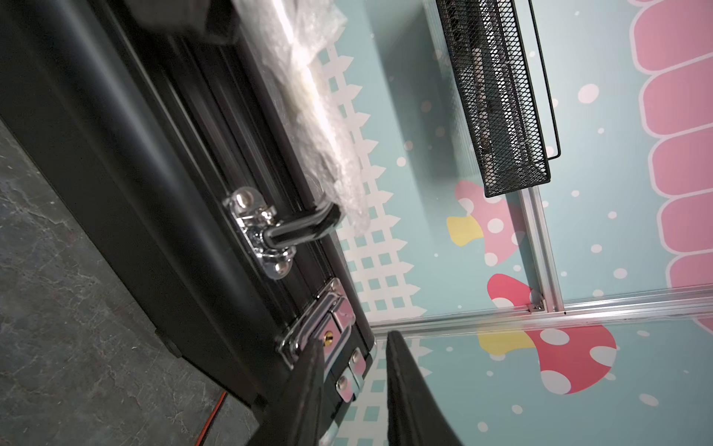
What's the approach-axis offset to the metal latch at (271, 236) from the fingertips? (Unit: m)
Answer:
Looks like 0.02 metres.
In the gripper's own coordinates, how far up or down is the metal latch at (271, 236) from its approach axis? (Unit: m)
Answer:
Move the gripper 0.04 metres up.
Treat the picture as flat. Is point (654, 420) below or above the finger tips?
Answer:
Point (654, 420) appears below the finger tips in the picture.
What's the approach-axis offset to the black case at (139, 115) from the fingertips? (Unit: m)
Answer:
Looks like 0.02 metres.
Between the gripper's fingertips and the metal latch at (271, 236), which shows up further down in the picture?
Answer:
The gripper's fingertips are further down in the picture.
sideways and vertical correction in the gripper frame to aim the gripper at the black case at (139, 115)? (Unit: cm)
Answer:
Shift 7 centimetres left and 8 centimetres up.
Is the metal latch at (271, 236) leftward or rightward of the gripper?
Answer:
Left, I think.
